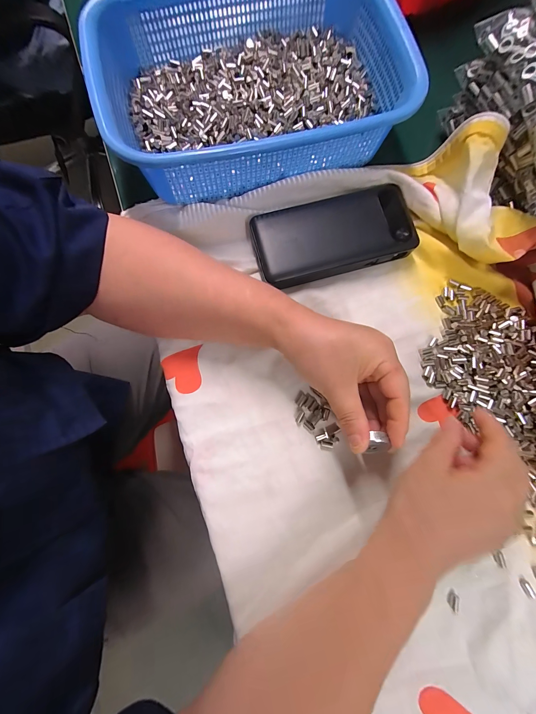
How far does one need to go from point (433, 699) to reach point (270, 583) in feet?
0.480

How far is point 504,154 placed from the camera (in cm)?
25.5

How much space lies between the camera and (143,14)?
26.7cm

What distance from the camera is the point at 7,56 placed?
2.030 ft

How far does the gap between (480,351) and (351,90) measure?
0.965ft

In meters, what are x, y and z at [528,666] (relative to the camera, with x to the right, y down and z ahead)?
(0.205, 0.243, 0.216)

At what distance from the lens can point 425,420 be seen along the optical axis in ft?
0.845

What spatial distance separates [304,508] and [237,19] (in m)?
0.496

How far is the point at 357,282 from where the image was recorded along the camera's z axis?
0.278 metres

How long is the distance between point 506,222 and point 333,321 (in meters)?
0.208

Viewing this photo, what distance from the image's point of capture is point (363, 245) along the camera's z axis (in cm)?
26.6

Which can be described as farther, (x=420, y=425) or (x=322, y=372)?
(x=420, y=425)

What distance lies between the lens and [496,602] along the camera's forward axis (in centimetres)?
22.7

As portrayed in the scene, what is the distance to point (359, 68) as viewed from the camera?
0.977ft

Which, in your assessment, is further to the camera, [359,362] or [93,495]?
[93,495]

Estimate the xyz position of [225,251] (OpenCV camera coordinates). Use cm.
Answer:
(-4.3, -10.7, 27.9)

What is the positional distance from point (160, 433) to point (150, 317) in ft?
2.843

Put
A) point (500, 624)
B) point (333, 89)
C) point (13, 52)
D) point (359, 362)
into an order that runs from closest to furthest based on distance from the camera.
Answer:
point (359, 362) < point (500, 624) < point (333, 89) < point (13, 52)

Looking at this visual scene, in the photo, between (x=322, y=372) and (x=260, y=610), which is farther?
(x=260, y=610)

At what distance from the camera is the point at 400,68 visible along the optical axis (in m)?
0.258

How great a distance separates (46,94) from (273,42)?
75.5cm

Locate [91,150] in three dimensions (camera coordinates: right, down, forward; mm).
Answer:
(-656, -768, 1022)

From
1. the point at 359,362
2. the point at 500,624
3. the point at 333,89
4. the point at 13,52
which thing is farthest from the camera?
the point at 13,52
